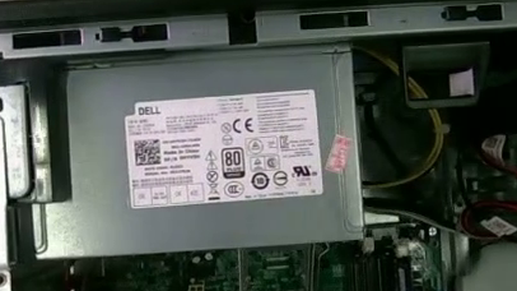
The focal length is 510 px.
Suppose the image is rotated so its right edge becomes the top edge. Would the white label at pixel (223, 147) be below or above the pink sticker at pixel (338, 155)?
below
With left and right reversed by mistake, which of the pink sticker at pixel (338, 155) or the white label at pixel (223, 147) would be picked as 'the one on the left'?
the pink sticker
